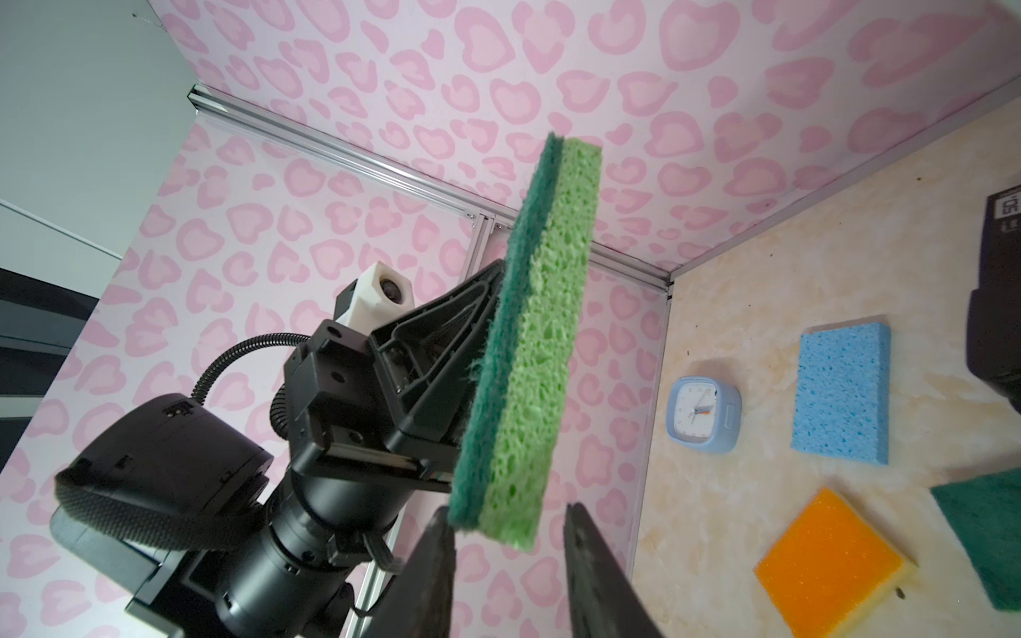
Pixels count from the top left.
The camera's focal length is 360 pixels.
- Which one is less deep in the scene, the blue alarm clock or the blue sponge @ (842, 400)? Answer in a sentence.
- The nearer one is the blue sponge.
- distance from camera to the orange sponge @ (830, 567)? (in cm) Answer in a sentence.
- I'd say 30.5 centimeters.
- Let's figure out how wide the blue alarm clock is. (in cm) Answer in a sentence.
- I'd say 9.4 centimeters.
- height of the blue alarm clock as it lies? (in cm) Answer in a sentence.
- It stands 4.0 centimeters high.
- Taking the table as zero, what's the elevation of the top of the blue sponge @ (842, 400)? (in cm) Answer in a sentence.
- It reaches 1.5 centimeters.
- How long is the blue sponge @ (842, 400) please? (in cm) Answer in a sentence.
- It's about 11.7 centimeters long.
